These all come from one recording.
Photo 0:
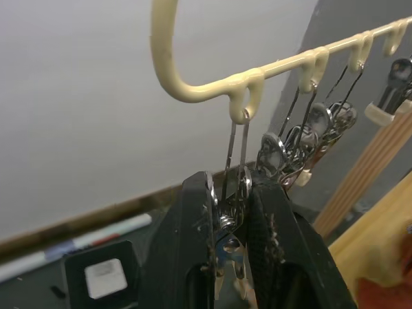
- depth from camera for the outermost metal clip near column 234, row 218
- 8.8 cm
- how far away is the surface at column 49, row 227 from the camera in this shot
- 90.0 cm
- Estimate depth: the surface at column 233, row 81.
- 9.0 cm
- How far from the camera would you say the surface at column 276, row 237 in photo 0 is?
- 6.5 cm
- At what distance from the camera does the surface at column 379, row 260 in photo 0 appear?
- 33.2 cm
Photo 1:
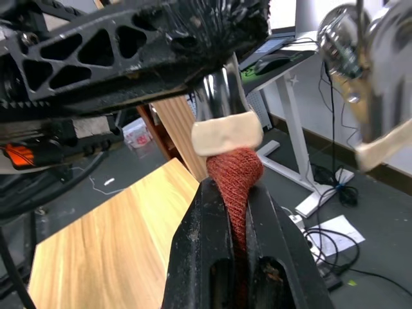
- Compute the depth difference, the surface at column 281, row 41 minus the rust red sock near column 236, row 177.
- 87.8 cm
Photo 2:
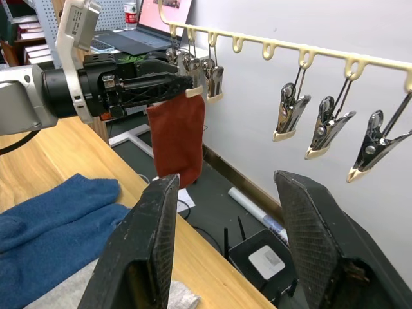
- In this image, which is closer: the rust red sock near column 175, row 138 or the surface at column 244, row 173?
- the rust red sock near column 175, row 138
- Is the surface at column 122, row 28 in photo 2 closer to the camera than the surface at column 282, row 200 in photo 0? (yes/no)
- no
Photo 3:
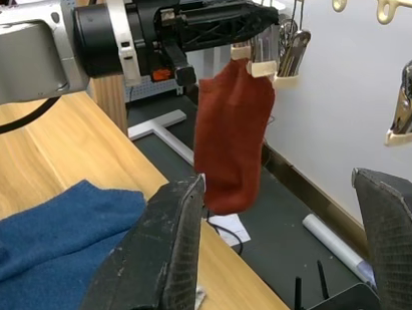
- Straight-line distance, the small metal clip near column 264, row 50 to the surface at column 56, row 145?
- 33.8 cm
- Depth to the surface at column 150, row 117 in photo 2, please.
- 34.5 cm
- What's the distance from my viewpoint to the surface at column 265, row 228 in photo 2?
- 107.8 cm
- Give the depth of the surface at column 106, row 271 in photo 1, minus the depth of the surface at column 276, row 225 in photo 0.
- 27.4 cm
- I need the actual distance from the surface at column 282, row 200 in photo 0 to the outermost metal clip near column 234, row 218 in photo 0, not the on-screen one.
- 1.9 cm
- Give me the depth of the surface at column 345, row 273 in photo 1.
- 81.0 cm
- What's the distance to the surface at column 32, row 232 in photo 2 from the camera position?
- 32.3 cm
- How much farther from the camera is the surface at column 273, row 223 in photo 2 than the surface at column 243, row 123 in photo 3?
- 71.7 cm
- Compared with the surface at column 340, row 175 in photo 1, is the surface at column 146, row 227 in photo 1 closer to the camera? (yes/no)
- yes
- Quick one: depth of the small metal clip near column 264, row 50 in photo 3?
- 29.5 cm
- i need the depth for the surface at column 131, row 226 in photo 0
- 105.5 cm
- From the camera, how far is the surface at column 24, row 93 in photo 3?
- 26.2 cm
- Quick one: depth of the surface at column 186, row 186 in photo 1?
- 42.6 cm
